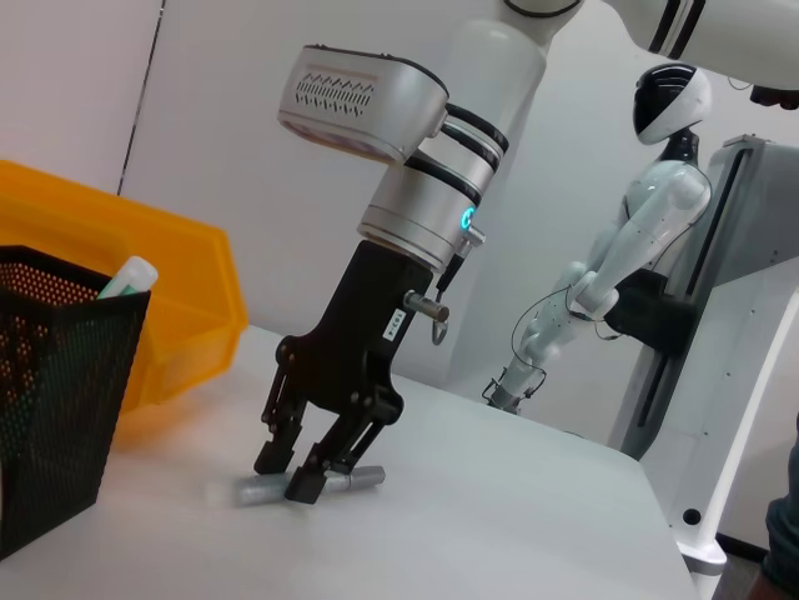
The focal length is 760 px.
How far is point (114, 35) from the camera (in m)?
0.735
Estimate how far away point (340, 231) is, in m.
0.805
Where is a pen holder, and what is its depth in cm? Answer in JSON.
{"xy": [68, 343], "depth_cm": 30.4}
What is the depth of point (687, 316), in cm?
189.1
